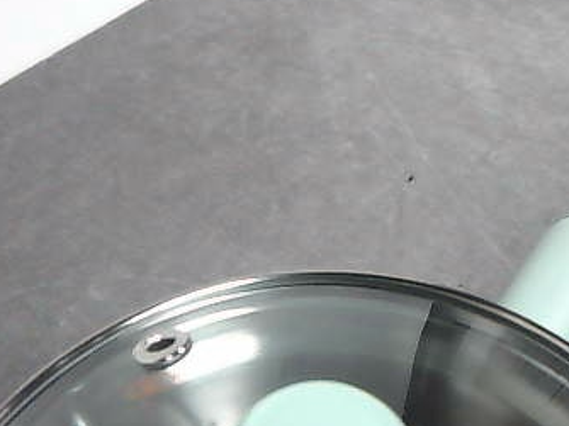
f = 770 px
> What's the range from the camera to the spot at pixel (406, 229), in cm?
42.3cm
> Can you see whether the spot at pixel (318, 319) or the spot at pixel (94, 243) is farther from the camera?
The spot at pixel (94, 243)
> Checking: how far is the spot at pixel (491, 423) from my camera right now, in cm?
18.0cm
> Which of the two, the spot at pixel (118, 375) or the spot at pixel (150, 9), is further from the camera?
The spot at pixel (150, 9)
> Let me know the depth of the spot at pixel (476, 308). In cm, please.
19.1cm
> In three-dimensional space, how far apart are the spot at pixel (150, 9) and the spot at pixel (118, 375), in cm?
48.3cm
